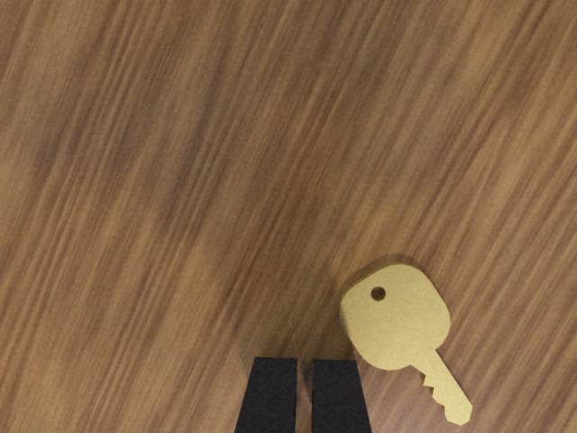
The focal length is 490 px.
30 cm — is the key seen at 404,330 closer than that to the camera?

yes

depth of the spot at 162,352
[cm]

Looks like 14.0 cm.

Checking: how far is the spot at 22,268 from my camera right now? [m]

I'd say 0.140 m.

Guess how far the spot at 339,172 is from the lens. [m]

The camera is 0.129 m from the spot at 339,172.

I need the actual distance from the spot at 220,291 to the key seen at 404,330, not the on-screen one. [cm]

Around 5.1 cm, point to point.

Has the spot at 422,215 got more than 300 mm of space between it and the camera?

no

